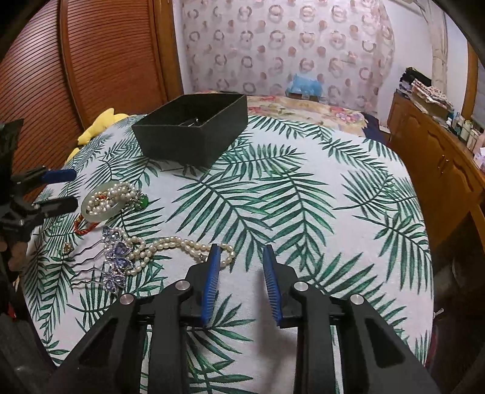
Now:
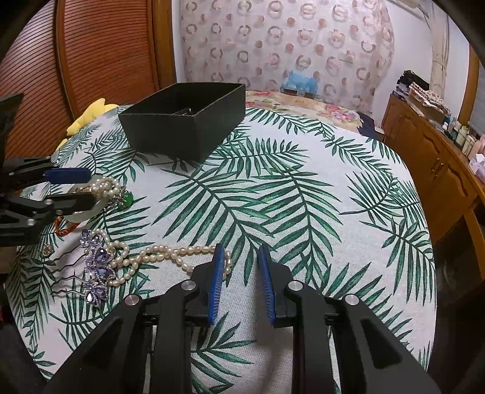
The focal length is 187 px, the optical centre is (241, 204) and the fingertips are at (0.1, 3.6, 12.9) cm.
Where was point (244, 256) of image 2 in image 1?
[245, 247]
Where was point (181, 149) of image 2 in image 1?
[188, 156]
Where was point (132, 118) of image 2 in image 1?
[143, 129]
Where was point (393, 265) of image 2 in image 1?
[386, 255]
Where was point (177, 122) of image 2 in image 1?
[185, 132]
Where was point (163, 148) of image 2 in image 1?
[173, 155]
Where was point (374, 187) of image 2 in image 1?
[368, 184]
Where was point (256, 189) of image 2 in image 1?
[257, 190]
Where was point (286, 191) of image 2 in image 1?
[284, 191]
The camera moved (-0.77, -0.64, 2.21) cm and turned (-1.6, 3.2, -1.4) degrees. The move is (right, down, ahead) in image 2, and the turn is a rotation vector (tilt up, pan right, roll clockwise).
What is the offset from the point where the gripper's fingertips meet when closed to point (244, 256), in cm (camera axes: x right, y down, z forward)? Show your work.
In image 1: (245, 247)
Lens distortion: too large to triangulate
Estimated depth ≈ 12.9 cm
Right of the camera = (x − centre x) × depth ÷ focal length = (244 − 241) × 12.9 ÷ 187 = 0.2 cm
Down from the camera = (y − centre y) × depth ÷ focal length = (256 − 204) × 12.9 ÷ 187 = 3.6 cm
Offset = (right, down, depth) − fingertips = (0.2, 3.6, 12.9) − (0.1, 3.6, 12.9) = (0.1, 0.0, 0.0) cm
Between the fingers? yes
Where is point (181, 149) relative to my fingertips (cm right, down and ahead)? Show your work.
In image 1: (188, 156)
Lens distortion: small
With the camera's turn undone = (188, 156) rotated by (1.6, -3.2, 1.4) degrees = (177, 148)
Shift in x = 177 − 181 = -4 px, too small to triangulate
Estimated depth ≈ 19.0 cm
Right of the camera ≈ -6.6 cm
Down from the camera ≈ -6.0 cm
Offset = (right, down, depth) − fingertips = (-6.6, -6.0, 19.0) − (0.1, 3.6, 12.9) = (-6.7, -9.6, 6.1) cm
Between the fingers? no
